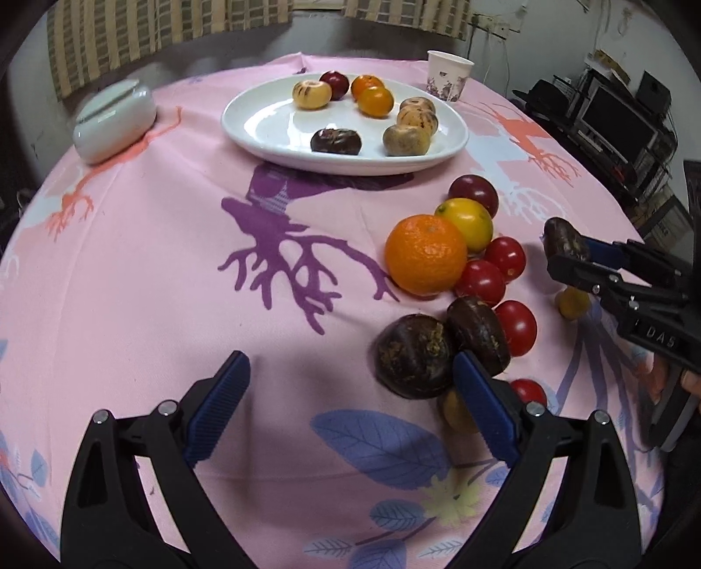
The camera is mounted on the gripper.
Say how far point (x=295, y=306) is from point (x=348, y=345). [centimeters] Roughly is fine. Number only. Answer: 4
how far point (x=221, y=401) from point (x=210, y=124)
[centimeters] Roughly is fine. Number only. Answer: 30
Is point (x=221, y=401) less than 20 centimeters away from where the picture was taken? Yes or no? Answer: yes
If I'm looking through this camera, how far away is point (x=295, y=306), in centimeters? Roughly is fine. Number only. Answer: 14
